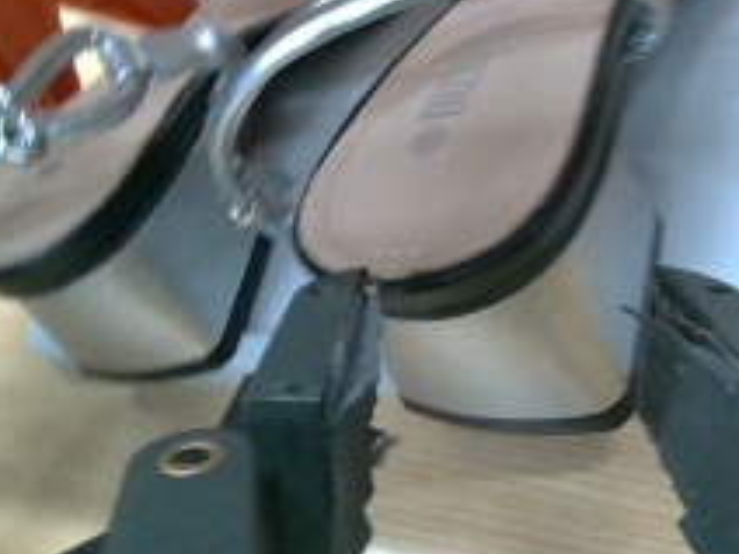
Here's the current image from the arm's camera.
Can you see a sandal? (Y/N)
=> Y
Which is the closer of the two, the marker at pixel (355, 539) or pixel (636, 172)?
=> Not found
